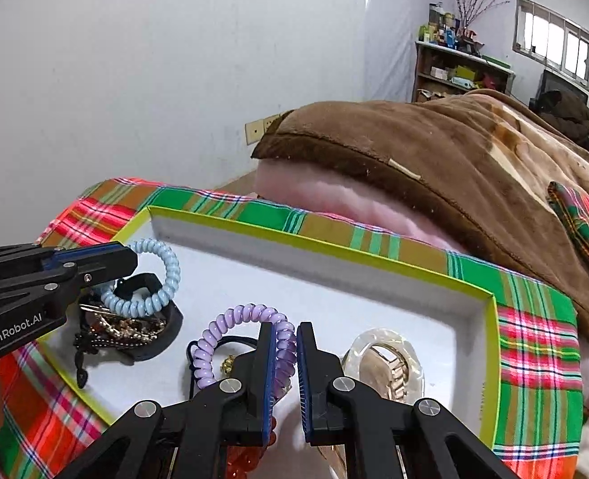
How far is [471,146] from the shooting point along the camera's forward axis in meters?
0.363

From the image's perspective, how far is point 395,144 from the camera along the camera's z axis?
12.24 inches

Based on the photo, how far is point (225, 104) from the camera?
2.902 feet

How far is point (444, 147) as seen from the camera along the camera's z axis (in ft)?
1.086

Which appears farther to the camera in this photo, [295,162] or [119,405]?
[295,162]

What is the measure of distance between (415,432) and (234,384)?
0.182ft

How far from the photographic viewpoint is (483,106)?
24.21 inches

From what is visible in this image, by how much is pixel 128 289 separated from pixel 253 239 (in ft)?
0.328

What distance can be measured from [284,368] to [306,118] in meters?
0.341

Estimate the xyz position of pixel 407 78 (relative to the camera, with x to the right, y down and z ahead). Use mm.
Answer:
(809, -1159, 1615)

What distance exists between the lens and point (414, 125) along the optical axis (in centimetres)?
35.2

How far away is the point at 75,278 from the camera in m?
0.106

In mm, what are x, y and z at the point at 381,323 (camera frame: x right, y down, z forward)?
(57, 53, 167)

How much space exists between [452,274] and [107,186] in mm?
407

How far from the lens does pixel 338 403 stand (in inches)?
2.73

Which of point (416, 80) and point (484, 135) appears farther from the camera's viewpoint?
point (416, 80)

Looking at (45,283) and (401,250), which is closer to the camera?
(45,283)
